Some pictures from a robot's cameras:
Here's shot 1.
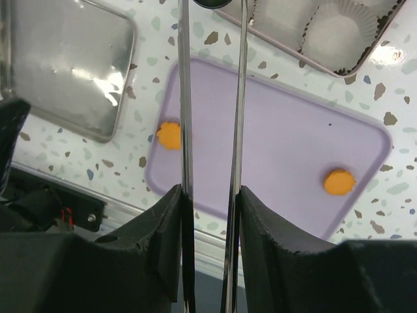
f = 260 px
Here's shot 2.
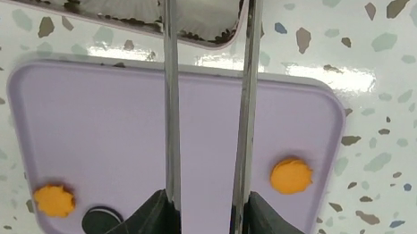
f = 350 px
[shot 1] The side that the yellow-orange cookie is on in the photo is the right.
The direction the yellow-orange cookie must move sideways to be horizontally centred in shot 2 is left.
